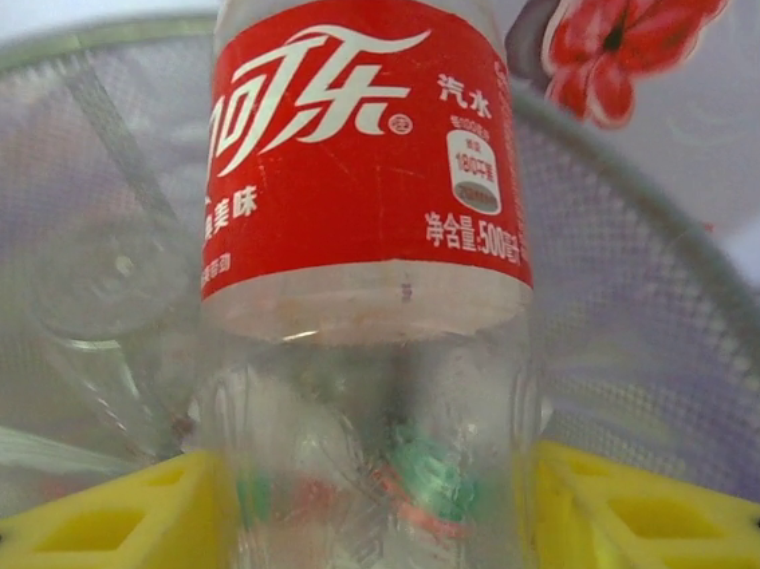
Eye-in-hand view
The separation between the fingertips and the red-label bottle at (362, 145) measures 0.057 metres.
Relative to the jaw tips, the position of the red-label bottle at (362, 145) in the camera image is higher.
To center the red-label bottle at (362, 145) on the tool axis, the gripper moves 0.002 metres left and 0.056 metres up.
